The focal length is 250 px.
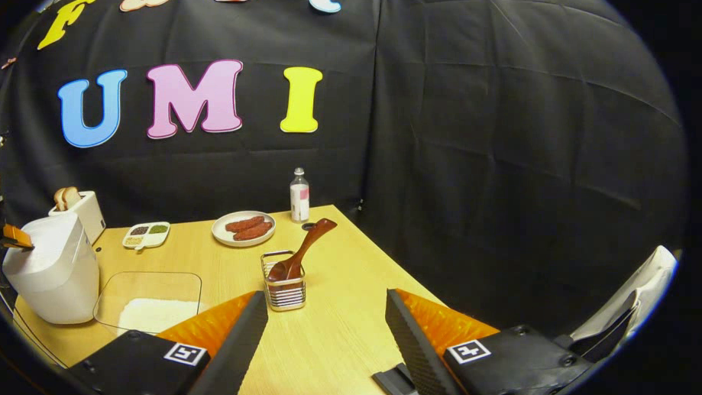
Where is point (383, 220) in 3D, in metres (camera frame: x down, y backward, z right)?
(0.125, -1.168, 0.155)

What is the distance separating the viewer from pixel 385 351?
34.3 centimetres

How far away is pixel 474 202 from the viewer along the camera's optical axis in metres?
0.794

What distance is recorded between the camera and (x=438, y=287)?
0.929 meters

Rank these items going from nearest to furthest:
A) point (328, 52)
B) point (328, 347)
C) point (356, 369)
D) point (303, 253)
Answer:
point (356, 369) → point (328, 347) → point (303, 253) → point (328, 52)

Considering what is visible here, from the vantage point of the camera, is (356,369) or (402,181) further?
(402,181)

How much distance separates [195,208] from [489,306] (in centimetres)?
120.3

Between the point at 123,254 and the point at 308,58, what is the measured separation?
1.062 metres

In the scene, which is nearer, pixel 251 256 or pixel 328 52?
pixel 251 256

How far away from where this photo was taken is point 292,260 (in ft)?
1.434

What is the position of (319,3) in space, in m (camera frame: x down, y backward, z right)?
(-0.981, -0.757, -0.106)

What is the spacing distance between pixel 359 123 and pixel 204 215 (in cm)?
82.6

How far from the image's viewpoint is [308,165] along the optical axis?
103.1 centimetres

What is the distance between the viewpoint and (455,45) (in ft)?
2.344

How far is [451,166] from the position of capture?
2.810ft

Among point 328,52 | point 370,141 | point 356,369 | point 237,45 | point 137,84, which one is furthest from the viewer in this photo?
point 370,141

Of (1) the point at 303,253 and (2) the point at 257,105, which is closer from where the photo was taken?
(1) the point at 303,253

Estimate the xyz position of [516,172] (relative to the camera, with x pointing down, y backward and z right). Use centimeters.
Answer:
(-8.4, -65.5, 53.8)

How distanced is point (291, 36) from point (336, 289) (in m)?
1.019

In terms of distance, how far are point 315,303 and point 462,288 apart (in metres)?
0.657

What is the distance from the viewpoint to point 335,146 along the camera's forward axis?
1079mm

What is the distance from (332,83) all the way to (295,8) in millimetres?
443

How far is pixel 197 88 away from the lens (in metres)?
0.651
